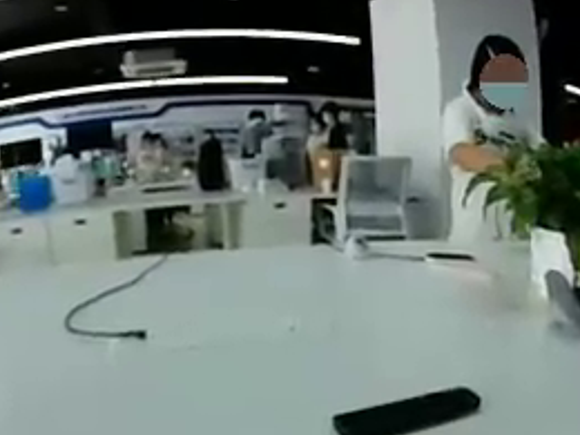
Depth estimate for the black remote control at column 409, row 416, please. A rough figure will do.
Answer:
about 38 cm
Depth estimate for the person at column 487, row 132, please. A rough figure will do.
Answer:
about 146 cm
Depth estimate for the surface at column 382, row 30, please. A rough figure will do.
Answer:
about 345 cm
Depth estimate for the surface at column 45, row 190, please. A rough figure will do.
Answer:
about 292 cm
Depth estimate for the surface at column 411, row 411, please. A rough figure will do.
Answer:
about 39 cm
